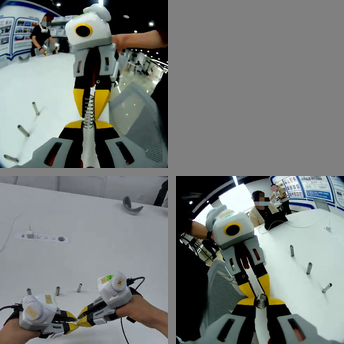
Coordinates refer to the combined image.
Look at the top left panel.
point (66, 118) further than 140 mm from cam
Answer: Yes.
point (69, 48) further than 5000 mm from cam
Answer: No.
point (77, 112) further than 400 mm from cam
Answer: No.
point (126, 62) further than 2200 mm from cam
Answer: No.
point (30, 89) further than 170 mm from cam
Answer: Yes.
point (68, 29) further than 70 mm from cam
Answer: Yes.
